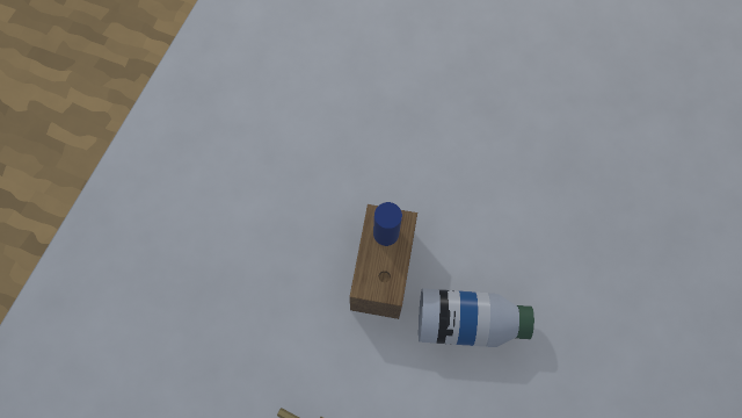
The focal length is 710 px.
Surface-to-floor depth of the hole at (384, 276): 0.6 cm
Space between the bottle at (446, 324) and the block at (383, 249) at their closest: 1.6 cm
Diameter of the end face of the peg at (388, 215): 2.3 cm
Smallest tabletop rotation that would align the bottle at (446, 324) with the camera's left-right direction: 4°
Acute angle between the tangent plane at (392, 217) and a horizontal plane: 1°
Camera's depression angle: 70°
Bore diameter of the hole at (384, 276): 1.1 cm
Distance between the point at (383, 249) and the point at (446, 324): 8.7 cm
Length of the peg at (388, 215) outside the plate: 4.9 cm
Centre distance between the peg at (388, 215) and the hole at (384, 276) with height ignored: 4.0 cm
